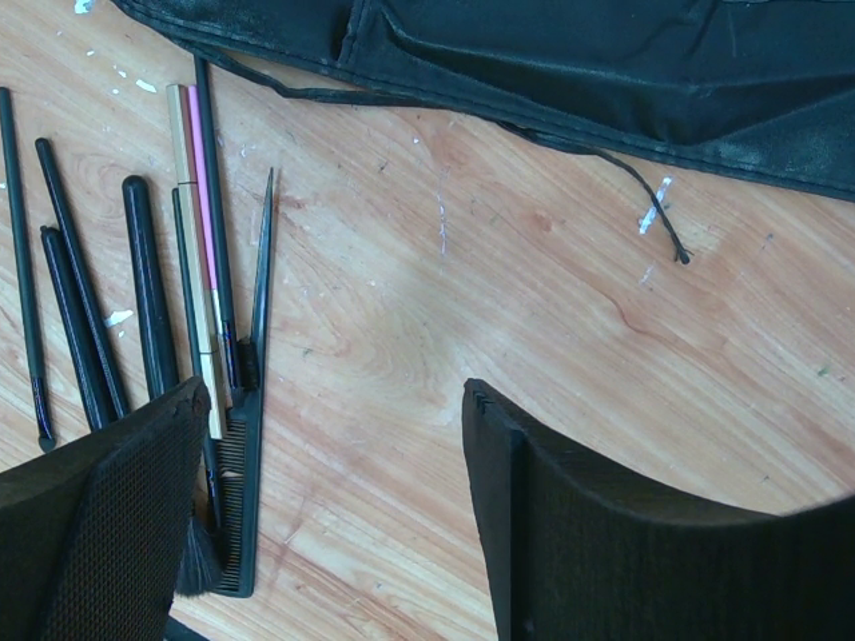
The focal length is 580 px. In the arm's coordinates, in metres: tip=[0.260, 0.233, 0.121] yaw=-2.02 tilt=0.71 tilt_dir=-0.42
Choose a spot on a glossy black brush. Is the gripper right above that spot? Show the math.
Glossy black brush: at (111, 374)
Going straight down, the gripper lands at: (354, 322)
Error right in the picture ≈ -0.110 m
Error up in the picture ≈ -0.024 m
Picture right, in the arm's axes = (cos(yaw), sin(yaw)) = (cos(-2.02), sin(-2.02)) = (-0.434, -0.901)
Picture up, in the arm's axes = (-sin(yaw), cos(yaw)) = (0.901, -0.434)
Move = error right · picture right + error up · picture up = -0.110 · (-0.434, -0.901) + (-0.024) · (0.901, -0.434) = (0.026, 0.110) m
Target = tip + move = (0.260, 0.233) + (0.026, 0.110) = (0.286, 0.343) m
Length of the move = √(0.026² + 0.110²) = 0.113 m
Lined up (within 0.02 m)? 0.113 ≥ 0.02, so no
